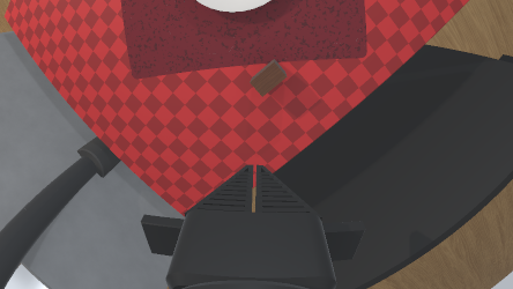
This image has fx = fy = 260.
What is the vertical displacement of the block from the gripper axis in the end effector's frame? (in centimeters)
Up: 0.8 centimeters
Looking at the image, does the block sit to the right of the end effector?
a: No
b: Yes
b
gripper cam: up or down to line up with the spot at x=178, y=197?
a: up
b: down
b
